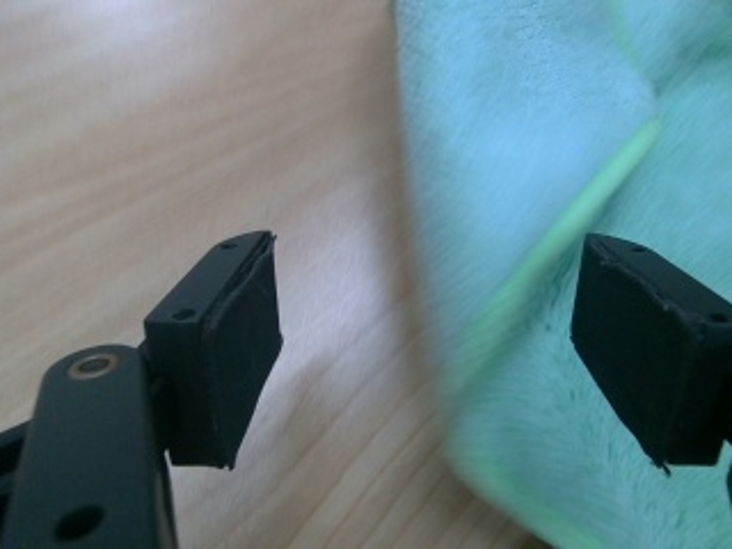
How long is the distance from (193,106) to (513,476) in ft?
0.515

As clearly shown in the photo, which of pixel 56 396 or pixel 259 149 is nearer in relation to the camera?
pixel 56 396

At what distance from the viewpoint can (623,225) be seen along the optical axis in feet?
0.536

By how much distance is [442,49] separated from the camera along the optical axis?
0.165m

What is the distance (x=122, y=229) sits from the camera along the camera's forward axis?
159mm

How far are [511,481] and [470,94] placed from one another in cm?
11.9

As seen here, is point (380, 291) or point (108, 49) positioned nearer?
point (380, 291)

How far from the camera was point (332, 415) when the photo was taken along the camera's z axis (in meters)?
0.140

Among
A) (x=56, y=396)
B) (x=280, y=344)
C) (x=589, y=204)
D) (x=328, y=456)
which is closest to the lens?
(x=56, y=396)

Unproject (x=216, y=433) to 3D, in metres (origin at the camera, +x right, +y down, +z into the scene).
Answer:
(-0.023, 0.025, 0.078)

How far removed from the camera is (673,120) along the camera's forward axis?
179 mm

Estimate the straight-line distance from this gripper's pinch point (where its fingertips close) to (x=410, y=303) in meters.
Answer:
0.048

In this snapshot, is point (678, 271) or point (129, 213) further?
point (129, 213)

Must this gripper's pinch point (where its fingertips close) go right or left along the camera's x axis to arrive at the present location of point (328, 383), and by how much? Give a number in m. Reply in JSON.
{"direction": "left", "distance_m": 0.022}

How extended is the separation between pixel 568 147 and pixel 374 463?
0.387 feet

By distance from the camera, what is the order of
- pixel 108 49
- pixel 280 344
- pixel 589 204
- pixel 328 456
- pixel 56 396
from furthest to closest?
pixel 108 49 → pixel 589 204 → pixel 328 456 → pixel 280 344 → pixel 56 396

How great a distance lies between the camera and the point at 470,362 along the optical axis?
133 millimetres

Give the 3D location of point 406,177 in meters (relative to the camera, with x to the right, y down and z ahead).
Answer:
(0.014, -0.033, 0.171)

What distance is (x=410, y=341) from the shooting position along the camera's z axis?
14.9 centimetres

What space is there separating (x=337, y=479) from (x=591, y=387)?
0.243ft

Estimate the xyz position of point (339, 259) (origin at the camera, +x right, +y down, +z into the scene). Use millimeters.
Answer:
(-8, -5, 158)

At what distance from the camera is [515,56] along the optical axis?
0.545 feet

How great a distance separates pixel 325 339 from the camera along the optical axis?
0.486ft

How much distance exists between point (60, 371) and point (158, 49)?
0.154 metres

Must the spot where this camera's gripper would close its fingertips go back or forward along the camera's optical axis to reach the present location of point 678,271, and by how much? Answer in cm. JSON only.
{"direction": "back", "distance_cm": 2.3}

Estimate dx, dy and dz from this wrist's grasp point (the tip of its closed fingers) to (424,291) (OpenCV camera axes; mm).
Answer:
(7, 10, 47)

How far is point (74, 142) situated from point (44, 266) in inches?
1.76
